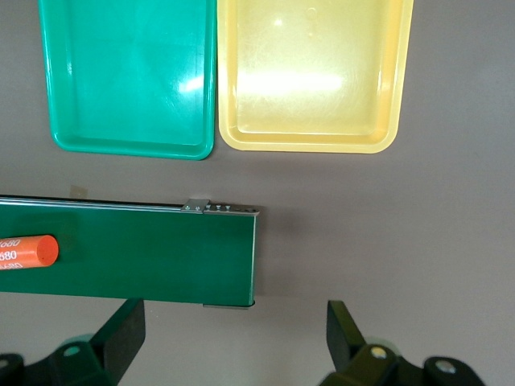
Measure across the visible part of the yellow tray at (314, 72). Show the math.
True span ≈ 26.5 cm
Edge pixels: (218, 77), (404, 77)
Span in pixels = 404 − 218 = 186 px
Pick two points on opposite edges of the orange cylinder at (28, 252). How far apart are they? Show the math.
True span ≈ 4.6 cm
Edge pixels: (27, 236), (30, 267)
Span in pixels = √((30 − 27)² + (267 − 236)²) = 31 px
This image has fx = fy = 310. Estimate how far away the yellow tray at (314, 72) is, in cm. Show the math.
Depth = focal length × true span ÷ span in pixels = 310 × 26.5 ÷ 186 = 44.2 cm
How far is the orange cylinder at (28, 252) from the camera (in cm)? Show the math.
Depth = focal length × true span ÷ span in pixels = 310 × 4.6 ÷ 31 = 46.0 cm
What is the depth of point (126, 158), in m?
0.505
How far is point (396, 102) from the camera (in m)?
0.449
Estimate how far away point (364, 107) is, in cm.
47.5
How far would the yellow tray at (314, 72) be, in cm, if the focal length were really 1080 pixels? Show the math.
Depth = focal length × true span ÷ span in pixels = 1080 × 26.5 ÷ 186 = 153.9 cm
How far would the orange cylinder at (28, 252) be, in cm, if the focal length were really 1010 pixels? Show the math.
Depth = focal length × true span ÷ span in pixels = 1010 × 4.6 ÷ 31 = 149.9 cm
